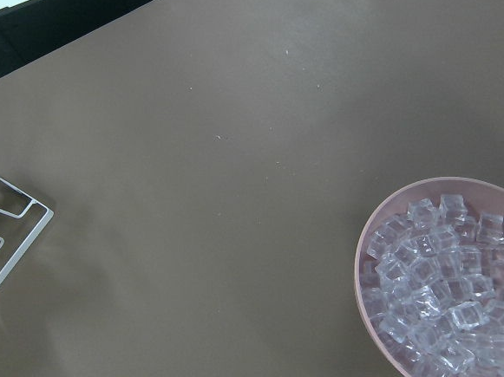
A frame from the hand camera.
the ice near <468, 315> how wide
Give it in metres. about 0.030 metres
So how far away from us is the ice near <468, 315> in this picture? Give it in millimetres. about 369 millimetres
